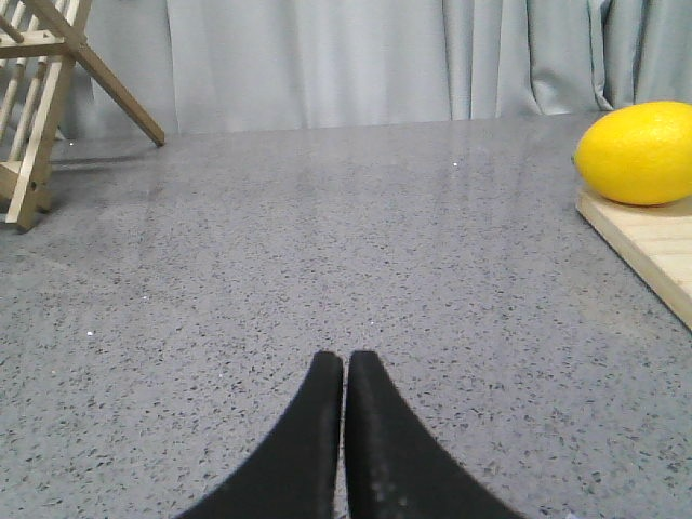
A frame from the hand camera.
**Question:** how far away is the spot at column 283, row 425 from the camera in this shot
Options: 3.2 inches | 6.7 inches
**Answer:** 3.2 inches

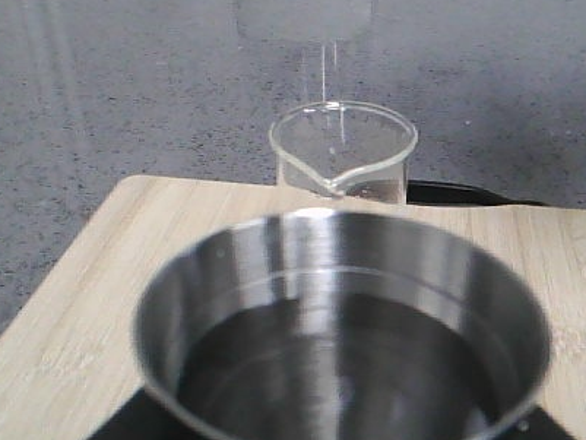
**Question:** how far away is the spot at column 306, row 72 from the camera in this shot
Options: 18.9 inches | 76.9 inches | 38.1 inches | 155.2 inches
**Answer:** 18.9 inches

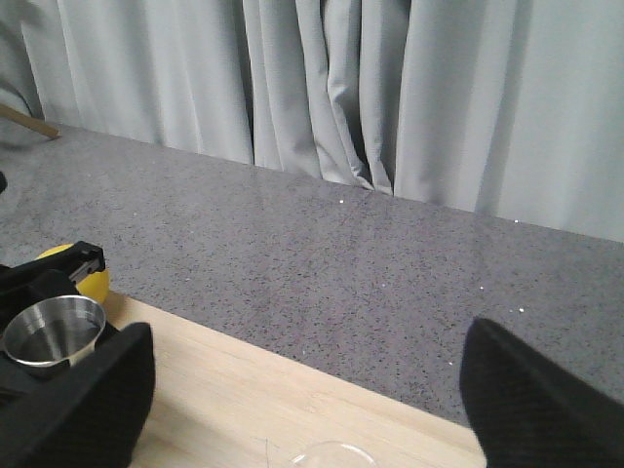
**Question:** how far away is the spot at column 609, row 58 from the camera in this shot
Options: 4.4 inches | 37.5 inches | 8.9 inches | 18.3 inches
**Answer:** 18.3 inches

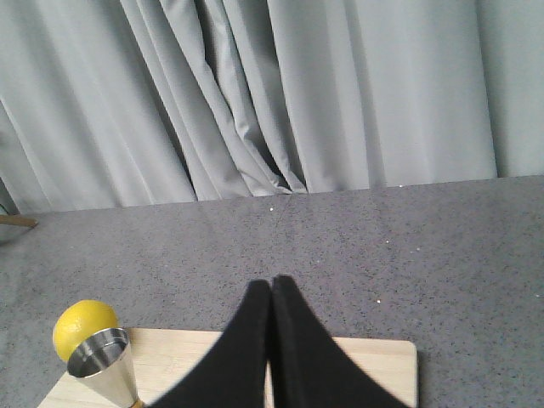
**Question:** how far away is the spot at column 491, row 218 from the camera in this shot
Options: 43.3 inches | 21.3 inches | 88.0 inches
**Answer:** 21.3 inches

